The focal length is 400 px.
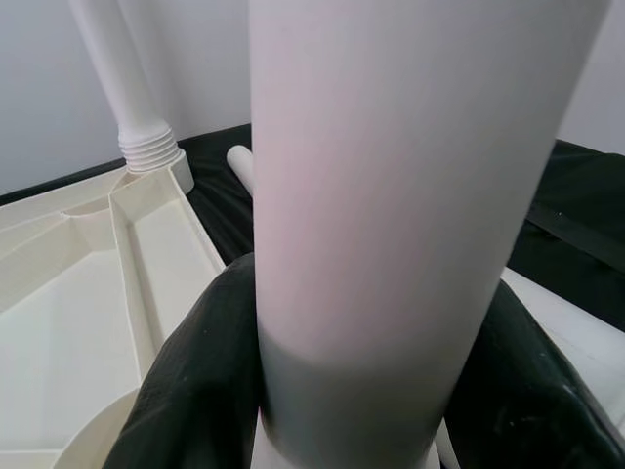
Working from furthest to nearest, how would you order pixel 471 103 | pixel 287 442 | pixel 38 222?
pixel 38 222 > pixel 287 442 > pixel 471 103

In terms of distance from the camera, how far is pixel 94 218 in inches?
13.74

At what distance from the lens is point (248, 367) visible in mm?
61

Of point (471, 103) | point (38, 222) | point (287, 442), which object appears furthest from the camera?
point (38, 222)

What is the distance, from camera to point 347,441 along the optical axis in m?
0.06

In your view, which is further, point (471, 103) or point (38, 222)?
point (38, 222)

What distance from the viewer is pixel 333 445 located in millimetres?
65

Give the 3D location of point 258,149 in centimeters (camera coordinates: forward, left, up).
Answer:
(5.7, 0.8, 1.1)

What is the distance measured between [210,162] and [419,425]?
394 mm

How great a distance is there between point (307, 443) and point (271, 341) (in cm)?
2.0

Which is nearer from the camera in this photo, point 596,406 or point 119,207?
point 596,406

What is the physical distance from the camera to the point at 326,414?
6.2 cm

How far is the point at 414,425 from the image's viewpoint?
0.208ft

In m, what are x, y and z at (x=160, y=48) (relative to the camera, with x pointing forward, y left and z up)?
(0.419, 0.161, 0.193)

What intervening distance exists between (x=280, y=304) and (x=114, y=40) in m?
0.44

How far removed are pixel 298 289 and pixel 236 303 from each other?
0.02 meters

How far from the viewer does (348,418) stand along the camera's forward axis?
6.1 cm

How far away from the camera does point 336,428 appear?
0.06 meters

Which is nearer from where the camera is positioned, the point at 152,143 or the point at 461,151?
the point at 461,151

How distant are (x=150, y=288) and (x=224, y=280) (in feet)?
0.69

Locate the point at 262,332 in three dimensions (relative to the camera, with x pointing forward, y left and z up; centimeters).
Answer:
(6.3, 0.8, -1.6)

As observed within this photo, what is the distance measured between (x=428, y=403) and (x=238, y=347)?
3.1cm

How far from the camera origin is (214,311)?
64mm
